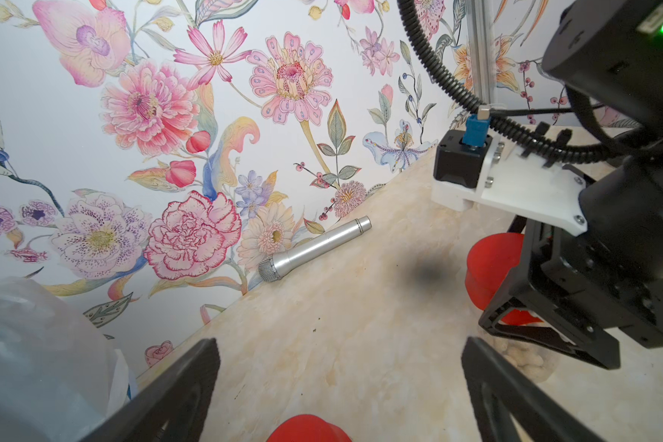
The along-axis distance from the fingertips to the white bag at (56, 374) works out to 50 mm.
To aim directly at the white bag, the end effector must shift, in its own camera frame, down.
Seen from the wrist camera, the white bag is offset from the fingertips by 205 mm left.
